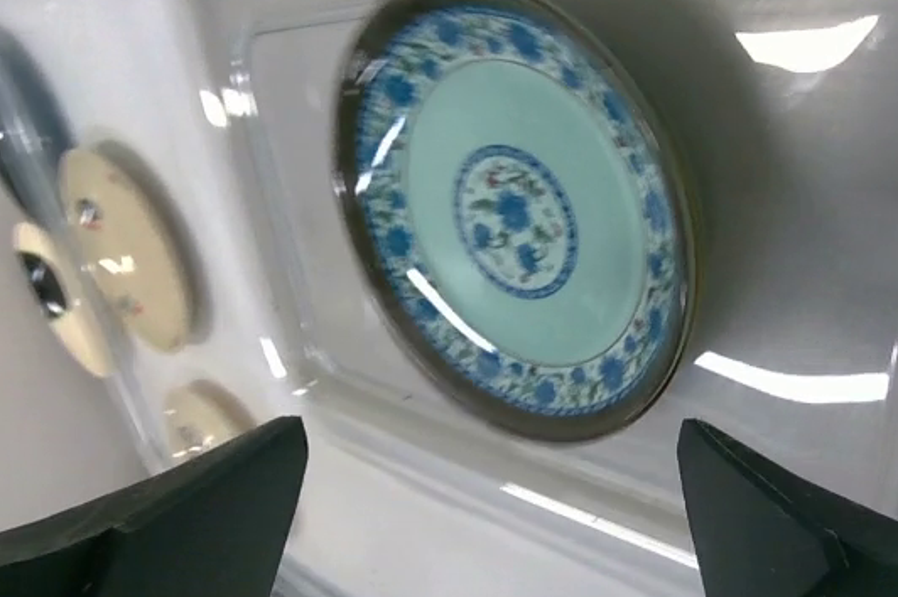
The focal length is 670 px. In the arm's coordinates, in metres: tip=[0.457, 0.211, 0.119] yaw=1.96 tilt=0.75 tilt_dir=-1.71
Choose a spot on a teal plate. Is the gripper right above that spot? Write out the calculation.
Teal plate: pixel (517, 201)
Where the gripper would land: (653, 314)
Error right in the image ≈ -0.056 m
Error up in the image ≈ 0.023 m
Image right, in the arm's axes = (cos(yaw), sin(yaw)) = (cos(1.96), sin(1.96)) = (-0.379, 0.925)
Image up, in the arm's axes = (-sin(yaw), cos(yaw)) = (-0.925, -0.379)
Move = error right × image right + error up × image up = -0.056 × (-0.379, 0.925) + 0.023 × (-0.925, -0.379) = (0.000, -0.061) m
New position = tip + move = (0.457, 0.211) + (0.000, -0.061) = (0.457, 0.150) m
Distance to move = √(0.000² + (-0.061)²) = 0.061 m
Lined up (within 0.02 m)? 0.061 ≥ 0.02, so no
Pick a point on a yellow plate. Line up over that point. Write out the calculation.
Yellow plate: pixel (125, 243)
Where the gripper would land: (653, 314)
Error right in the image ≈ -0.430 m
Error up in the image ≈ -0.082 m, ignoring height (the point only appears above the landing spot because of the viewpoint)
Image right, in the arm's axes = (cos(yaw), sin(yaw)) = (cos(1.96), sin(1.96)) = (-0.379, 0.925)
Image up, in the arm's axes = (-sin(yaw), cos(yaw)) = (-0.925, -0.379)
Move = error right × image right + error up × image up = -0.430 × (-0.379, 0.925) + (-0.082) × (-0.925, -0.379) = (0.239, -0.367) m
New position = tip + move = (0.457, 0.211) + (0.239, -0.367) = (0.696, -0.156) m
Distance to move = √(0.239² + (-0.367)²) = 0.438 m
Lined up before the move (within 0.02 m)? 0.438 ≥ 0.02, so no
